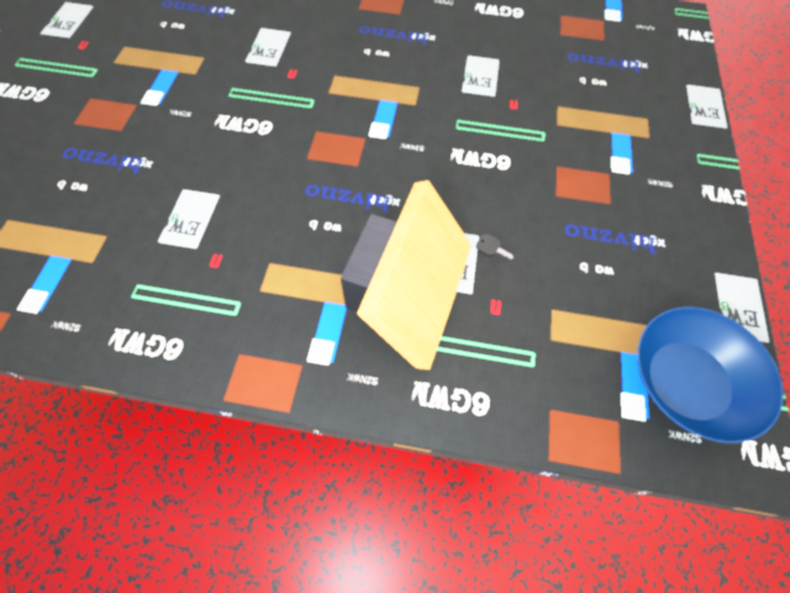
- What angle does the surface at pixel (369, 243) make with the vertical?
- ~90°
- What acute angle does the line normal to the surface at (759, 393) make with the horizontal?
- ~40°
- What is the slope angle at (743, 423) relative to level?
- ~48°
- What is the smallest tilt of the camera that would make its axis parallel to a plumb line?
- ~27°
